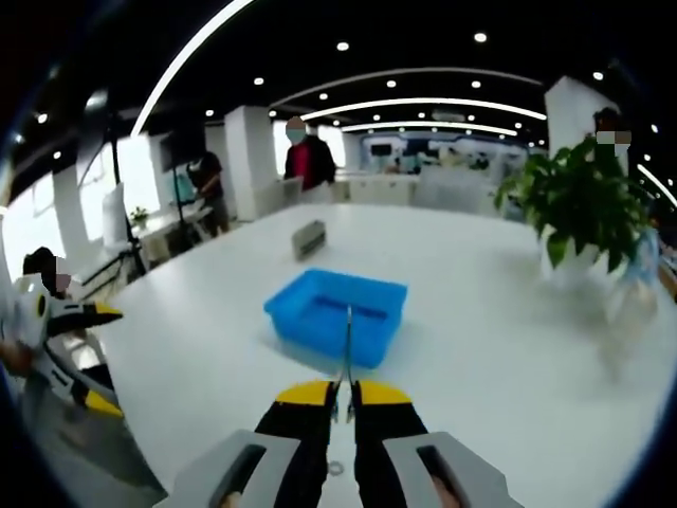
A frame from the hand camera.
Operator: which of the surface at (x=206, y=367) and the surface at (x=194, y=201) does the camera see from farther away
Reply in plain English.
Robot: Comparing the surface at (x=206, y=367) with the surface at (x=194, y=201), the object at greater depth is the surface at (x=194, y=201).
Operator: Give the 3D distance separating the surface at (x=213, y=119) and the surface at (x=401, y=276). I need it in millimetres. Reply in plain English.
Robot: Going straight from the surface at (x=213, y=119) to the surface at (x=401, y=276) covers 4958 millimetres.
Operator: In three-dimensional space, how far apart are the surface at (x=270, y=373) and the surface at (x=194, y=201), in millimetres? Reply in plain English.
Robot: distance from the surface at (x=270, y=373) to the surface at (x=194, y=201) is roughly 1855 millimetres
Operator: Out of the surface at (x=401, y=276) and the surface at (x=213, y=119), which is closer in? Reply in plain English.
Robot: Between the surface at (x=401, y=276) and the surface at (x=213, y=119), the lens is nearest to the surface at (x=401, y=276).
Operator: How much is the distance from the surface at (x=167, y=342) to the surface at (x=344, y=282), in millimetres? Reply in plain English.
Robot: The 3D distance between the surface at (x=167, y=342) and the surface at (x=344, y=282) comes to 339 millimetres.
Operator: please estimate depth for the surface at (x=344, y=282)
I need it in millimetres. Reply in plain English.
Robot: Seen from the camera, the surface at (x=344, y=282) lies at a depth of 361 millimetres.
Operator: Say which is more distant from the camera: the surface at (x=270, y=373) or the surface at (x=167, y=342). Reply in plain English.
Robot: Measured from the camera, the farther of the surface at (x=270, y=373) and the surface at (x=167, y=342) is the surface at (x=167, y=342).
